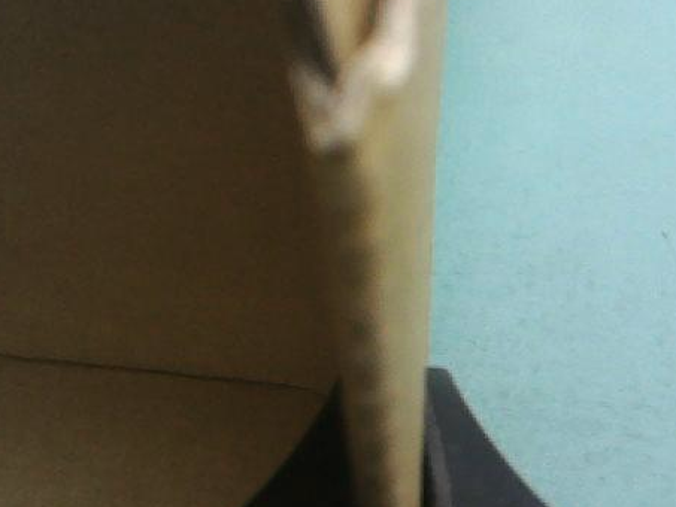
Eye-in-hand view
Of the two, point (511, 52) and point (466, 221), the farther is point (511, 52).
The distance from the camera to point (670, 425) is 21.6 centimetres.
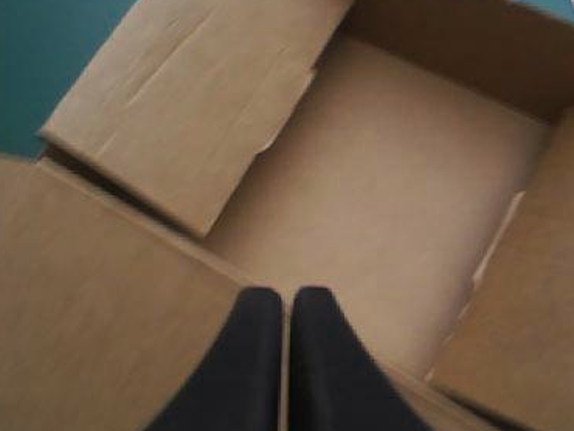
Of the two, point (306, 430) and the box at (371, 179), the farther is the box at (371, 179).
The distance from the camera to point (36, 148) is 49.4 centimetres.
